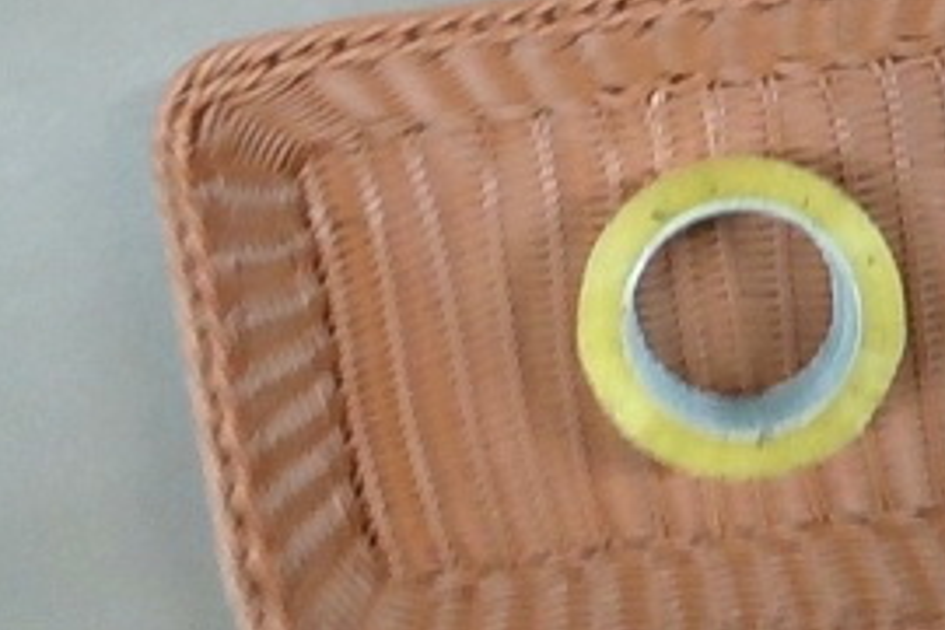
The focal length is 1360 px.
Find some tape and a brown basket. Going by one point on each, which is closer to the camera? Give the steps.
Tape: pixel (729, 435), depth ≈ 48.0 cm
Brown basket: pixel (449, 547), depth ≈ 53.2 cm
Comparison: 48.0 < 53.2
Closer: tape
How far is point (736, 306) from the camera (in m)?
0.523
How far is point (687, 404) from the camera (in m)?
0.497
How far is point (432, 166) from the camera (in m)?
0.517
